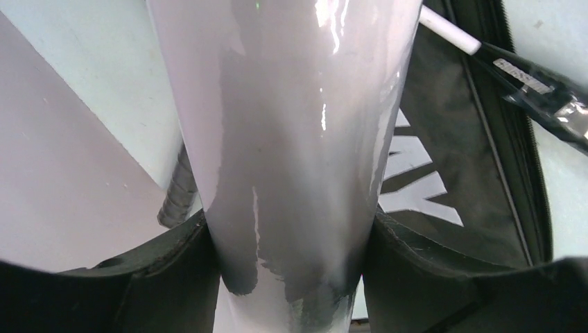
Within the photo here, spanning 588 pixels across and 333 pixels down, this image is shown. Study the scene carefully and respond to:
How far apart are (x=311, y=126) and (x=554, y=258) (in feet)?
0.81

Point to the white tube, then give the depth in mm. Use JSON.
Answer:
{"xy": [291, 118], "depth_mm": 65}

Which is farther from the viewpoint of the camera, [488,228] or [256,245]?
[488,228]

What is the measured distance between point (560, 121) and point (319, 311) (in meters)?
0.15

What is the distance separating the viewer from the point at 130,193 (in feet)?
1.13

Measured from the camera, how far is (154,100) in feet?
0.81

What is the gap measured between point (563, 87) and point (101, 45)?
0.30 meters

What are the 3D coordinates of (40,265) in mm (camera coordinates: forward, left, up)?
(266, 230, -88)

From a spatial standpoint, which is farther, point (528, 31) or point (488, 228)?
point (488, 228)

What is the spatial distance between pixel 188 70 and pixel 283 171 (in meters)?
0.03

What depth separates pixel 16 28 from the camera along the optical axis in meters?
0.26

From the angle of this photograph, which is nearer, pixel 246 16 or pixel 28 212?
pixel 246 16

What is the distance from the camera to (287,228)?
0.08m

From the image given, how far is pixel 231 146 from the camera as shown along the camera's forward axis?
7.1 cm

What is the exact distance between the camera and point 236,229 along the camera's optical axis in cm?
8.7

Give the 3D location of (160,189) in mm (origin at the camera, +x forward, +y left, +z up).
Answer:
(321, 146, -23)

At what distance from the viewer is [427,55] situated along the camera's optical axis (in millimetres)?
162

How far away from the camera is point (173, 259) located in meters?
0.07

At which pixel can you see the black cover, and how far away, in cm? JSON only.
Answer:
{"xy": [451, 180], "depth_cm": 19.8}
